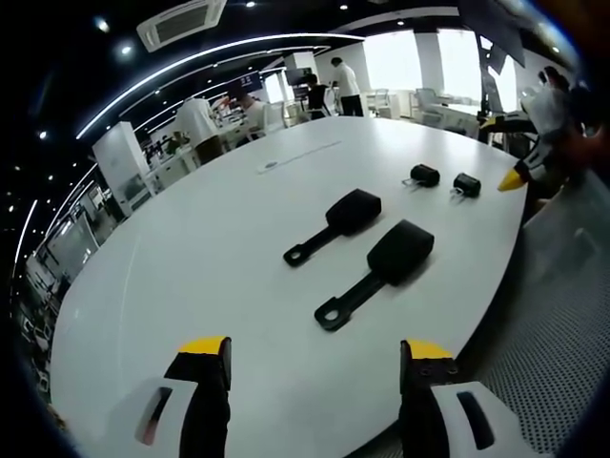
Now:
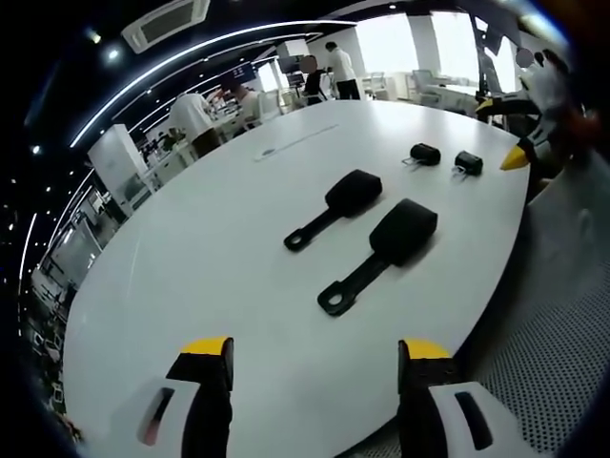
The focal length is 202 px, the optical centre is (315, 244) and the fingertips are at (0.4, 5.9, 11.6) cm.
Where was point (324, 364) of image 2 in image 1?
[319, 376]
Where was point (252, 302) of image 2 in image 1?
[249, 313]
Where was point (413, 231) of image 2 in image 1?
[409, 252]
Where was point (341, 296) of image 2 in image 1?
[337, 312]
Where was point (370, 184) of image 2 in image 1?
[370, 204]
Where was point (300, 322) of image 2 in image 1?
[297, 335]
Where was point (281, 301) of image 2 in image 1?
[279, 314]
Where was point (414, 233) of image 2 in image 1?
[410, 254]
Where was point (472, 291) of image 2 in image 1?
[465, 310]
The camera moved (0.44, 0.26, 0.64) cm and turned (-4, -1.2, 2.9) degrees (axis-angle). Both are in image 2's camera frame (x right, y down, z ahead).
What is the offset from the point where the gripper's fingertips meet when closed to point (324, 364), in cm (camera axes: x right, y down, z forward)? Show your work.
Match in image 1: (319, 376)
Lens distortion: too large to triangulate
Estimated depth ≈ 15.0 cm
Right of the camera ≈ 0.8 cm
Down from the camera ≈ 10.1 cm
Offset = (right, down, depth) - fingertips = (0.8, 10.1, 15.0) - (0.4, 5.9, 11.6) = (0.4, 4.2, 3.4) cm
Between the fingers? no
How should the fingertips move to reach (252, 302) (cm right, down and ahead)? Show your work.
Match in image 1: (249, 313)
Lens distortion: small
With the camera's turn undone = (249, 313) rotated by (4, 1.2, -2.9) degrees = (258, 300)
Disparity in x = 258 - 252 = 6 px, too small to triangulate
Estimated depth ≈ 20.9 cm
Right of the camera ≈ -7.0 cm
Down from the camera ≈ 6.5 cm
Offset = (right, down, depth) - fingertips = (-7.0, 6.5, 20.9) - (0.4, 5.9, 11.6) = (-7.4, 0.6, 9.3) cm
Between the fingers? no
